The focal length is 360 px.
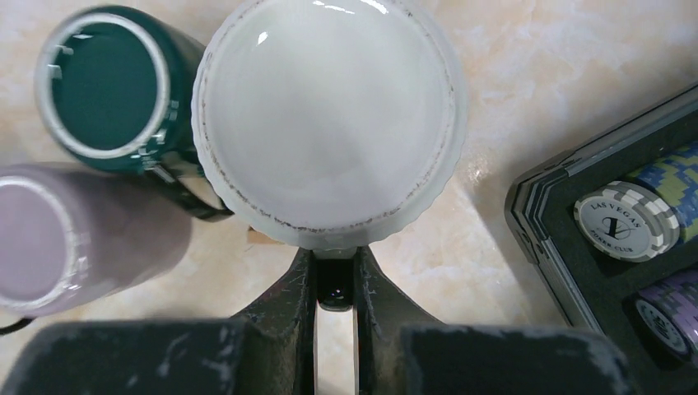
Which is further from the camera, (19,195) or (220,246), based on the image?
(220,246)

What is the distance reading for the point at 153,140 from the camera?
171 millimetres

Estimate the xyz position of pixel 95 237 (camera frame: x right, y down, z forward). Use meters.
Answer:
(-0.132, 0.020, 0.184)

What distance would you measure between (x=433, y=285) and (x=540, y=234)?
3.40 inches

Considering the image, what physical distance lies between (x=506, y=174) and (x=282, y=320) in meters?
0.197

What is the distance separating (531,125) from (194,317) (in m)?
0.272

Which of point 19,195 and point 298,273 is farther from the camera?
point 19,195

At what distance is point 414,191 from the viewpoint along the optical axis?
10.1 cm

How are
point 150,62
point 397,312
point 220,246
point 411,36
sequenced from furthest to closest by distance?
point 220,246 → point 150,62 → point 411,36 → point 397,312

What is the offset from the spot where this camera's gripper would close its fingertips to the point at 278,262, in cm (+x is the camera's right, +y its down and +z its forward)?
(-4.6, 2.4, 10.5)

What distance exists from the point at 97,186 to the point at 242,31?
14.9 centimetres

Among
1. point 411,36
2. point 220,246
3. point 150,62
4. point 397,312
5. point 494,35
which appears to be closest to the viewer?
point 397,312

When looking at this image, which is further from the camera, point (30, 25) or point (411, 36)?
point (30, 25)

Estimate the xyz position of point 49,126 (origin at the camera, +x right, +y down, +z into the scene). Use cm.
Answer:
(-14.9, -3.7, 17.5)

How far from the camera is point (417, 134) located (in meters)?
0.101

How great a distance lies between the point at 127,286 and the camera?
0.747ft

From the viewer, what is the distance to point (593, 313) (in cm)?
17.1

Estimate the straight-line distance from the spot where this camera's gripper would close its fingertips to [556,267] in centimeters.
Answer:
10.8

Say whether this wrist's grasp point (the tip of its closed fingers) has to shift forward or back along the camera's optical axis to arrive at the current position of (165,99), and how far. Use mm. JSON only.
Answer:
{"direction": "forward", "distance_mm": 18}

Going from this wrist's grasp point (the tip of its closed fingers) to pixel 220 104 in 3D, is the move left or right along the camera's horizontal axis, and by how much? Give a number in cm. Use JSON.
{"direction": "left", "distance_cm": 3.3}

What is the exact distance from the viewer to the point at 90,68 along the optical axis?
0.565ft

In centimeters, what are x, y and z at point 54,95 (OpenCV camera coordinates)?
(-14.6, -5.2, 17.5)

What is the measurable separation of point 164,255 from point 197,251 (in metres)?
0.026

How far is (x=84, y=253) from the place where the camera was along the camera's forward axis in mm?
181

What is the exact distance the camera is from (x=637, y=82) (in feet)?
0.699

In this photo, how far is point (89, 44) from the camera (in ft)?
0.562

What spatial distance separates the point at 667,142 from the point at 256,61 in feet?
0.613
